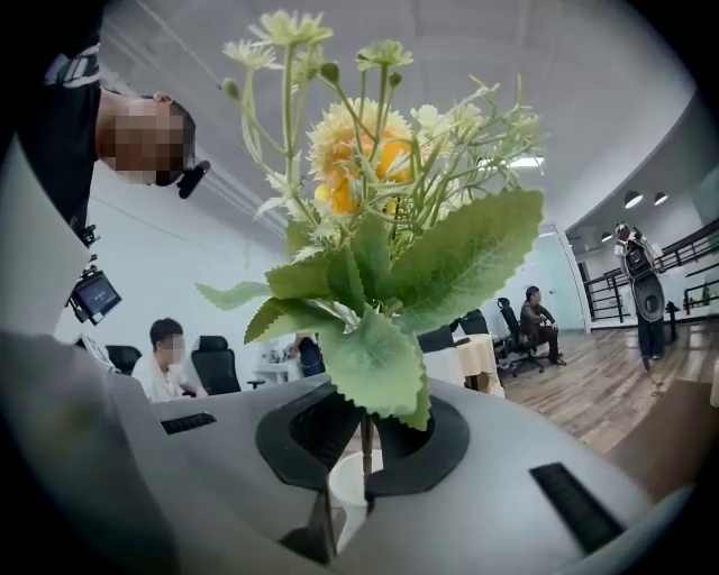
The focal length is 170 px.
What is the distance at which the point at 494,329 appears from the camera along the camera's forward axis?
2.287 meters

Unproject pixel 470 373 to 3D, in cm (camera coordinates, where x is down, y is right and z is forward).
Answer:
(78.0, 91.8, 131.9)

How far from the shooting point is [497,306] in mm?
2343

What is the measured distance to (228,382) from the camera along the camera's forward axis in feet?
4.914

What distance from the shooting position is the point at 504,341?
6.071 feet

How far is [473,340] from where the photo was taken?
159.6 centimetres

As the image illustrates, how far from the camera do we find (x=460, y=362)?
1.383m

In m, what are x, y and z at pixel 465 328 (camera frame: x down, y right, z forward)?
(0.547, 1.283, 2.054)

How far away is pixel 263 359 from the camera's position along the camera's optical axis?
223.2 centimetres

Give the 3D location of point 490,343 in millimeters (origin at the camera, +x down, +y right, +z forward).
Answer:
(573, 1246, 1492)

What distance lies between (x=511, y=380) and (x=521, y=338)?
1.898 feet

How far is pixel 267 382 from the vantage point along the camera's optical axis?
6.695ft

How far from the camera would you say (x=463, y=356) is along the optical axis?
1.389 m
